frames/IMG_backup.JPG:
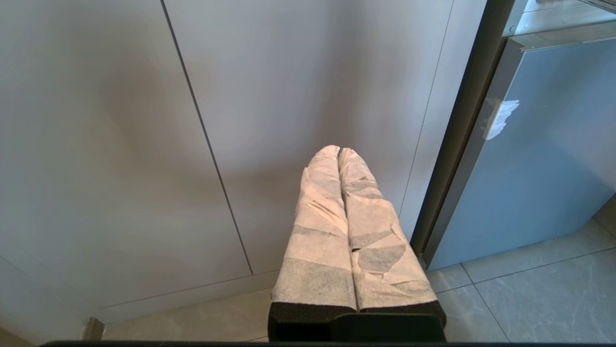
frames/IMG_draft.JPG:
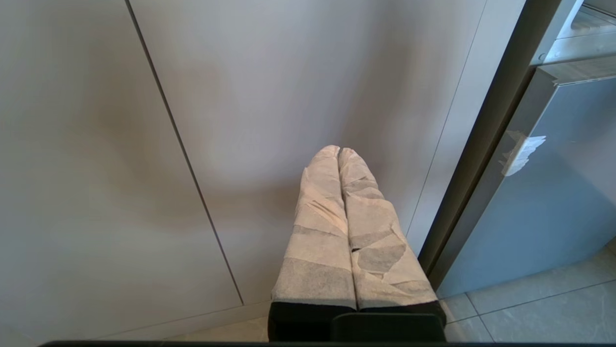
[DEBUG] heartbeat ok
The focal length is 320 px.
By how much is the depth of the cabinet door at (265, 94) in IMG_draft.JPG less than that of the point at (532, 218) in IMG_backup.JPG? 540mm
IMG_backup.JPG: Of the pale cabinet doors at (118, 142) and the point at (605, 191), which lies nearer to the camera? the pale cabinet doors at (118, 142)
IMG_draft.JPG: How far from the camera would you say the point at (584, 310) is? 1007mm
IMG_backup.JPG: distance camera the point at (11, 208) 569mm
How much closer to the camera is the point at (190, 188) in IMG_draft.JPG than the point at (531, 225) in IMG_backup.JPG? 490mm
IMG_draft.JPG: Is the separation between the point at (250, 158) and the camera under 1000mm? yes
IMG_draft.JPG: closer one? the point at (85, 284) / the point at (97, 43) the point at (97, 43)
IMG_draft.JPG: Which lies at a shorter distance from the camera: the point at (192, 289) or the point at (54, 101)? the point at (54, 101)
